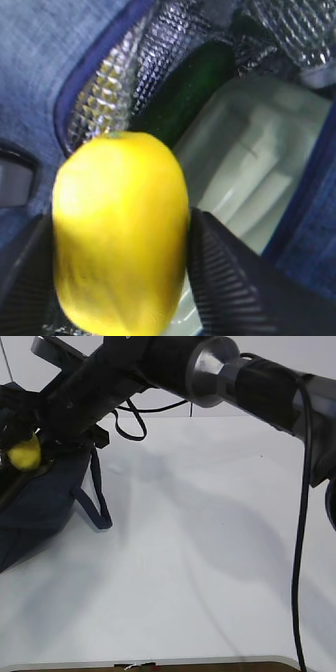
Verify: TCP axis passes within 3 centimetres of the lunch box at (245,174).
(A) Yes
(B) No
(B) No
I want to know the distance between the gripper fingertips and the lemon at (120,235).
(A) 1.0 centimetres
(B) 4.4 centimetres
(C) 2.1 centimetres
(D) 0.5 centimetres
(C) 2.1 centimetres
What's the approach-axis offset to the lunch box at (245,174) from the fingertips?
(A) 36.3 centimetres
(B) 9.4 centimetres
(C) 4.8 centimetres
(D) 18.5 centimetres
(C) 4.8 centimetres
